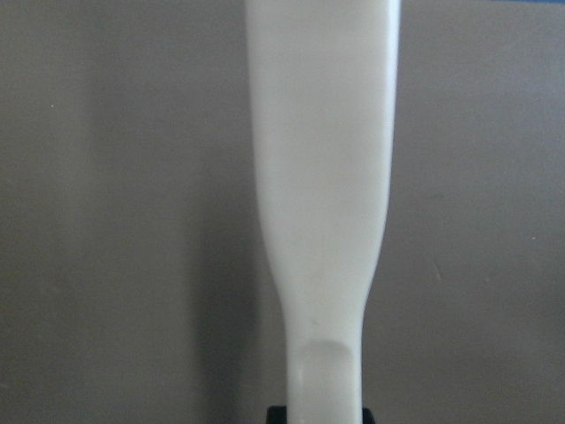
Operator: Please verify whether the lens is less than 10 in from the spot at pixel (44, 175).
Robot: no
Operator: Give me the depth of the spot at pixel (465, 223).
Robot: ~14.1 in
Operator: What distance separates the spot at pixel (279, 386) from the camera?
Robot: ~14.3 in
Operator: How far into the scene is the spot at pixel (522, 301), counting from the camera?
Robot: ~14.5 in
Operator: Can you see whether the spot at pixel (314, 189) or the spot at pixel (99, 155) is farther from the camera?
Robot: the spot at pixel (99, 155)
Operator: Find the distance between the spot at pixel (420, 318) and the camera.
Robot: ~14.4 in
